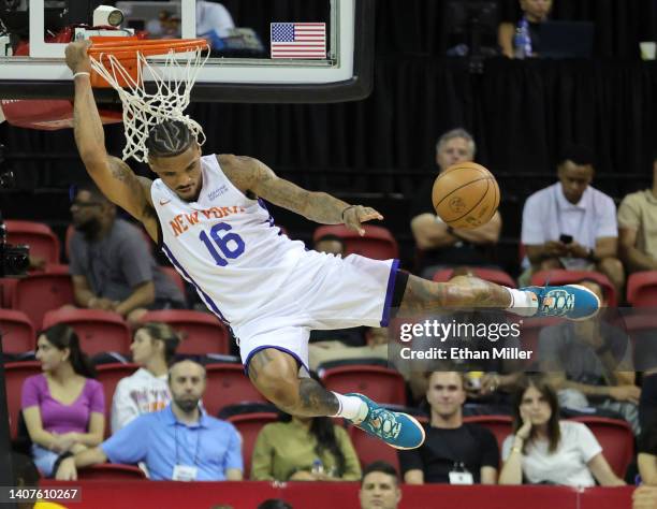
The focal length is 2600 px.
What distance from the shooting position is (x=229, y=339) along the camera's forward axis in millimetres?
16891

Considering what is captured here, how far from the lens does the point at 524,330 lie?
14.9m

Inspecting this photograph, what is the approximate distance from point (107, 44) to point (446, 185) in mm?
1538

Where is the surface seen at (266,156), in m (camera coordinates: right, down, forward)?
(-0.44, -0.70, 18.44)

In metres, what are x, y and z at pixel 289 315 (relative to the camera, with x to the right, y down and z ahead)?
(-0.17, 0.26, 11.02)

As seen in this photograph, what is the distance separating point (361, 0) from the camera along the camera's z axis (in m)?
10.8

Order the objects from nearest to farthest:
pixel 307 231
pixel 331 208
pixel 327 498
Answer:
pixel 331 208, pixel 327 498, pixel 307 231

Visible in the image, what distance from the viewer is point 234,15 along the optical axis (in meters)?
18.8

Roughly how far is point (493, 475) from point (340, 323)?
3414mm

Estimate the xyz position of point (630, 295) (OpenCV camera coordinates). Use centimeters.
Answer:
(192, 26, 1653)

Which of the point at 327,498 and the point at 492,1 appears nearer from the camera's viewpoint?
the point at 327,498

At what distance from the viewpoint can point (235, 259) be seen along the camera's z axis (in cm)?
1101

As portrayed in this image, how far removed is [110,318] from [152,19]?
2639mm

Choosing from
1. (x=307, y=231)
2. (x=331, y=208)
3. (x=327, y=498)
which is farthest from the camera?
(x=307, y=231)

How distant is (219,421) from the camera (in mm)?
14535

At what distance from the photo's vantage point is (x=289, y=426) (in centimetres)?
1451

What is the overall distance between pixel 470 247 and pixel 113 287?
2.32m

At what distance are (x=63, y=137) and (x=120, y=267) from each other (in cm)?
221

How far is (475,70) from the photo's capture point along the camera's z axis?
1835cm

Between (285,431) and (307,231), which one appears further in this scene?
(307,231)

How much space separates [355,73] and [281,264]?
90 centimetres

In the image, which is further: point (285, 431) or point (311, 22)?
point (285, 431)

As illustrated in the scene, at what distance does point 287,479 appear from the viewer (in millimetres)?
14278
